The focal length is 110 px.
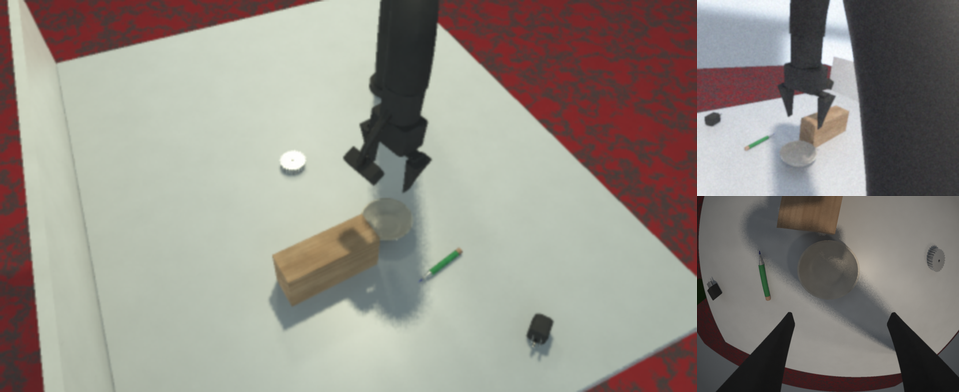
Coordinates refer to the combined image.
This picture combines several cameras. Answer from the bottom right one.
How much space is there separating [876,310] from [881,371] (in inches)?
15.90

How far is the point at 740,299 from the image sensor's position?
23.1 centimetres

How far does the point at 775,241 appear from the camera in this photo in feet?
0.556

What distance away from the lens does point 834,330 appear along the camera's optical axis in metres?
0.264

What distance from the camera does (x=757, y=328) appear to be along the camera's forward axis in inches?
10.92

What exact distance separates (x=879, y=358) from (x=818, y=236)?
0.423 m

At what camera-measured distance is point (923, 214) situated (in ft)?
0.415

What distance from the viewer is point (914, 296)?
8.42 inches

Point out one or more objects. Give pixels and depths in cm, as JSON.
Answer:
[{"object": "bowl", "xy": [828, 270], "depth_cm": 19.0}, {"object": "plug", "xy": [713, 290], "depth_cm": 19.3}, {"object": "marker", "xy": [763, 278], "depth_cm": 19.3}, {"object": "gear", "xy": [935, 259], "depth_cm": 15.3}]

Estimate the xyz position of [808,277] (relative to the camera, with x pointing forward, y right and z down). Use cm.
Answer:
(19.0, -3.3, -2.8)

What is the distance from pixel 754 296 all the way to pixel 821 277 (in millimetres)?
165

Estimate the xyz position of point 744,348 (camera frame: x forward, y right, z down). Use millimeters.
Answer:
(354, -352, 232)

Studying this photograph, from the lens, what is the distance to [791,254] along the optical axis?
0.182 m

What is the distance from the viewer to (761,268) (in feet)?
0.599

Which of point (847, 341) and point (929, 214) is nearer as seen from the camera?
point (929, 214)

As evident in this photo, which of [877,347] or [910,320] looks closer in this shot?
[910,320]

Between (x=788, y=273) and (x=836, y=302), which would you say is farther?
(x=836, y=302)

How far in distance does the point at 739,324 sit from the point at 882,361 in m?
0.520
